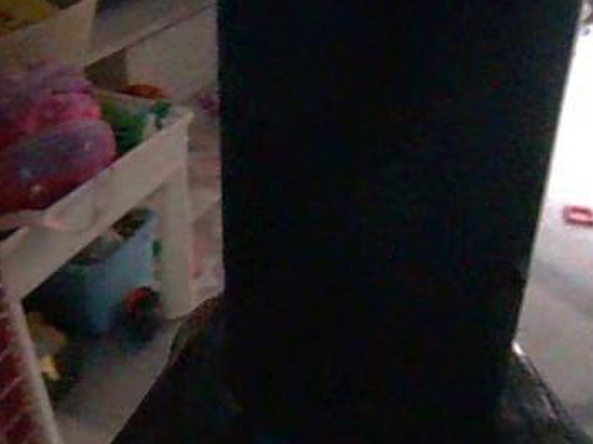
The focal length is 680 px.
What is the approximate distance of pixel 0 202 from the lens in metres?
0.826

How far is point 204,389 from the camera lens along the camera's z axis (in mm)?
64

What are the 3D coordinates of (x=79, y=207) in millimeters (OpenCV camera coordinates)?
(-287, -18, 887)

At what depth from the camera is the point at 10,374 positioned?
76.4 centimetres

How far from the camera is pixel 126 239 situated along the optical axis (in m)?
1.221

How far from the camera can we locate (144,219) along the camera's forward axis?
1279 mm

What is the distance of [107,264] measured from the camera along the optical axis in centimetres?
115.5

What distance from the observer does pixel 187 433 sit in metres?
0.060

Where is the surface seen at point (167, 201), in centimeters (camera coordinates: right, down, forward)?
(-21.9, -3.4, 114.4)

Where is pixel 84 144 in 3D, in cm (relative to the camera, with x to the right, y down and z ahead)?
(-27.9, -10.1, 88.7)

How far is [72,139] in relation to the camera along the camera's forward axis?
87.2 cm

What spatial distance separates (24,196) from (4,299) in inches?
6.27

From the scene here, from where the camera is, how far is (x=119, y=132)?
1.045 m
